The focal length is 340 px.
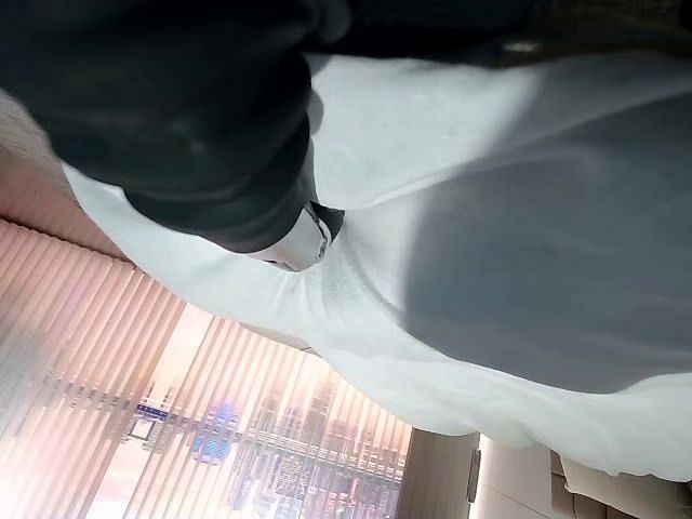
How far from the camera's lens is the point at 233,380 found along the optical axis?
59.46 inches

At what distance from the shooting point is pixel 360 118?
73 millimetres

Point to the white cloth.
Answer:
(487, 215)

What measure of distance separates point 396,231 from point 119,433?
5.323 feet

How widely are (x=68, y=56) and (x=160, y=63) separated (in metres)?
0.01

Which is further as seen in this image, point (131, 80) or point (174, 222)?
point (174, 222)

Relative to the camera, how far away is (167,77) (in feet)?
0.20

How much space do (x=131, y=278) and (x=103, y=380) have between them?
1.401 ft

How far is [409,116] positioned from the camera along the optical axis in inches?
2.74

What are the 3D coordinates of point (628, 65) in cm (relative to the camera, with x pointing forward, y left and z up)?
(6.5, -5.8, 4.1)

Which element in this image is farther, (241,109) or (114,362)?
(114,362)

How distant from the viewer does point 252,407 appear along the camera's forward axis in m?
1.51

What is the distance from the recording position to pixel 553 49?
0.209 feet

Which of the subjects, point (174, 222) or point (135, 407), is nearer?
point (174, 222)

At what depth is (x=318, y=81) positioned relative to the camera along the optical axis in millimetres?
71

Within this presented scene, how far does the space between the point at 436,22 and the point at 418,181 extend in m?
0.03

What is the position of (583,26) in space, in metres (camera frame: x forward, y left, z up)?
(0.062, -0.046, 0.046)

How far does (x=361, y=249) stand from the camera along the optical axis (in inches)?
4.57
